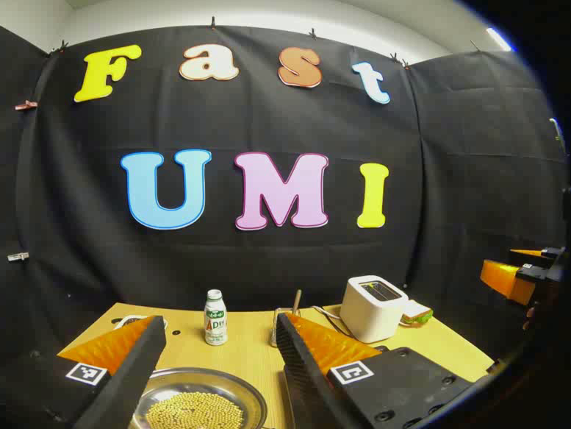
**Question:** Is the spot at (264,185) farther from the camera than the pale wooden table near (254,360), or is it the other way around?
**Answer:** spot at (264,185)

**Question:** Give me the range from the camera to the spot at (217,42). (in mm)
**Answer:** 715

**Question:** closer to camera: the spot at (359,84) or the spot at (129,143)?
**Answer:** spot at (129,143)

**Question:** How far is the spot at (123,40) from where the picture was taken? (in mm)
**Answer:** 592

